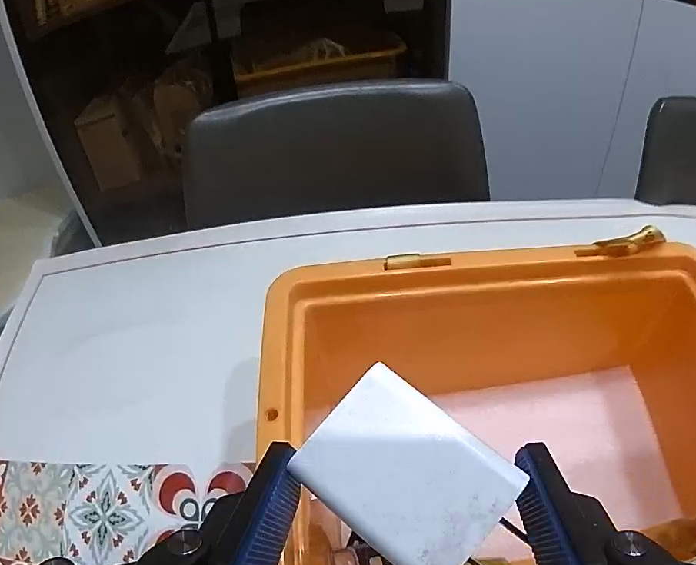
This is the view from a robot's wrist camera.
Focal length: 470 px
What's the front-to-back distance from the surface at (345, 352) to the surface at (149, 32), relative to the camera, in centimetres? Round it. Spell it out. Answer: Ninety-one centimetres
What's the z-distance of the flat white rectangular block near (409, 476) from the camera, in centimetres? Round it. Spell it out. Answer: Nine centimetres
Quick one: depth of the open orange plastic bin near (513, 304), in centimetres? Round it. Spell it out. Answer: Twenty-eight centimetres
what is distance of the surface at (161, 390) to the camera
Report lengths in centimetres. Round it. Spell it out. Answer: Forty centimetres
